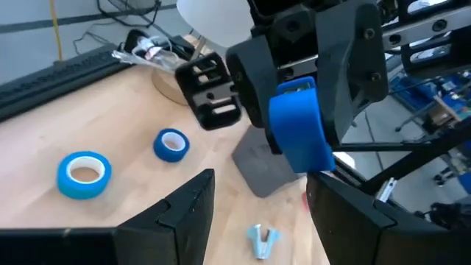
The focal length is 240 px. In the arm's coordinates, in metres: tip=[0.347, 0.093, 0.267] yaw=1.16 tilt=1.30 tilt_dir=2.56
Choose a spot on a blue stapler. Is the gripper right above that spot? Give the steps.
Blue stapler: at (299, 132)
Spot straight below the gripper: (259, 176)
Error right in the picture ≈ -0.006 m, ignoring height (the point only appears right of the landing spot because of the viewpoint)
Error up in the picture ≈ -0.007 m, ignoring height (the point only appears above the landing spot because of the viewpoint)
Picture right, in the arm's axes = (cos(yaw), sin(yaw)) = (cos(1.16), sin(1.16)) = (0.399, 0.917)
Picture up, in the arm's axes = (-sin(yaw), cos(yaw)) = (-0.917, 0.399)
Move = error right · picture right + error up · picture up = -0.006 · (0.399, 0.917) + (-0.007) · (-0.917, 0.399) = (0.004, -0.008) m
Target = tip + move = (0.347, 0.093) + (0.004, -0.008) = (0.351, 0.085) m
Distance to move = √(0.004² + (-0.008)²) = 0.009 m
Lined up (within 0.02 m)? 0.009 < 0.02, so yes
